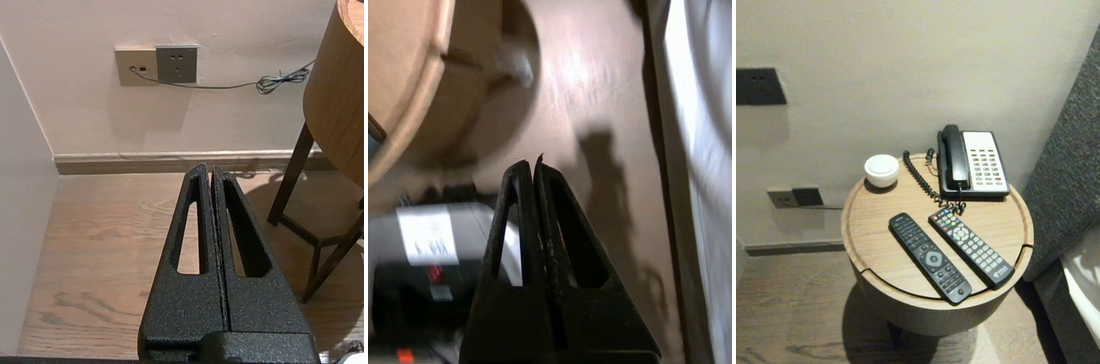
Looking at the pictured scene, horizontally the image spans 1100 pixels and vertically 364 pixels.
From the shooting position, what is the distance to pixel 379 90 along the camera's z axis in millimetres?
265

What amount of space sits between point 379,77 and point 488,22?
124 millimetres

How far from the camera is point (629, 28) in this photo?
2.546ft

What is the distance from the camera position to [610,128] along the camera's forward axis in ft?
2.73

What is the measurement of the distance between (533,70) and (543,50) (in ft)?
0.15

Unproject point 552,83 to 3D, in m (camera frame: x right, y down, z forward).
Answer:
(0.003, -0.216, 0.804)

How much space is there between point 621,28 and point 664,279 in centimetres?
57.8

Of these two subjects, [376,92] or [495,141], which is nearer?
[376,92]

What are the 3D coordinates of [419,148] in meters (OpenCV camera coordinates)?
(-0.111, -0.029, 0.296)

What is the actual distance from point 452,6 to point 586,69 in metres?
0.58

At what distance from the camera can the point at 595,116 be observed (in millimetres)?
823

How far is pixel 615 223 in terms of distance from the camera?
888 millimetres

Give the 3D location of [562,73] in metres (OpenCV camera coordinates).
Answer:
(0.025, -0.236, 0.800)

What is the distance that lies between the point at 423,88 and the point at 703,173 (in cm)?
38.9

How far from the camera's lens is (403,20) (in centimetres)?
25.3

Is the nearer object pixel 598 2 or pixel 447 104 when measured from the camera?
pixel 447 104

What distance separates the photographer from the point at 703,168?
0.51 metres

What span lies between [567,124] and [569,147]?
0.177ft

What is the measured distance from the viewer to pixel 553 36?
2.573 feet

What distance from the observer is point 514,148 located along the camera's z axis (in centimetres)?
83.1

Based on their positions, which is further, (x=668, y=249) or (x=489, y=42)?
(x=668, y=249)
